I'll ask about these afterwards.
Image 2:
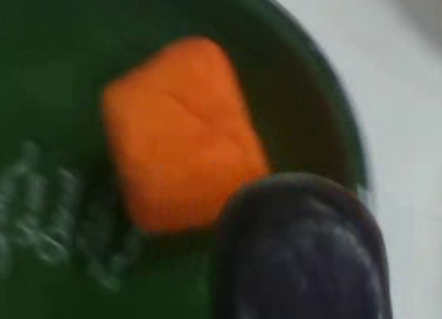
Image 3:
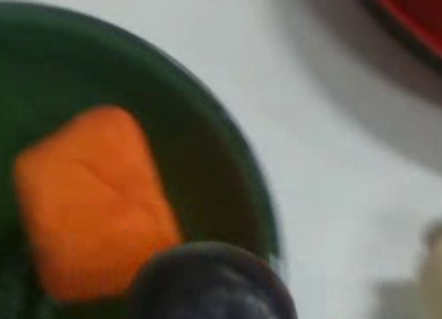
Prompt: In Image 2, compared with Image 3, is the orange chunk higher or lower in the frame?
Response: higher

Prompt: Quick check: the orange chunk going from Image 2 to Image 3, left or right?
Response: left

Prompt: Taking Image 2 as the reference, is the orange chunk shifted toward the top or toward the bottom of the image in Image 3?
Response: toward the bottom

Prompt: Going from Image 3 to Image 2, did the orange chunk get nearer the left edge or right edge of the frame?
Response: right edge

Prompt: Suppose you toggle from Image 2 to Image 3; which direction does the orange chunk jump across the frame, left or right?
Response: left

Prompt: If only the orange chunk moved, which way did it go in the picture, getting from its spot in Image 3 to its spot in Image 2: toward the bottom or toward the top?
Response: toward the top

